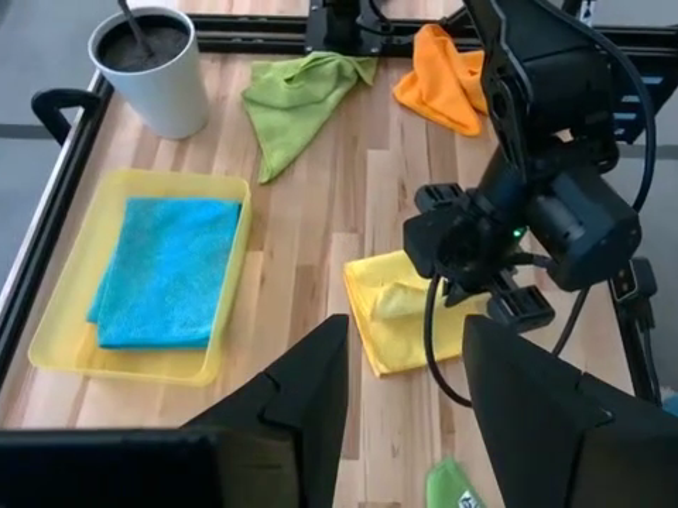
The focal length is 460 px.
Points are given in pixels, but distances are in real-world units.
Between point [551, 253] and point [451, 37], the distance is 56.2 cm.
Judging by eye, point [451, 37] is 75.0 cm from the camera.
Looking at point [540, 381] and point [239, 116], what sits nearer the lens is point [540, 381].
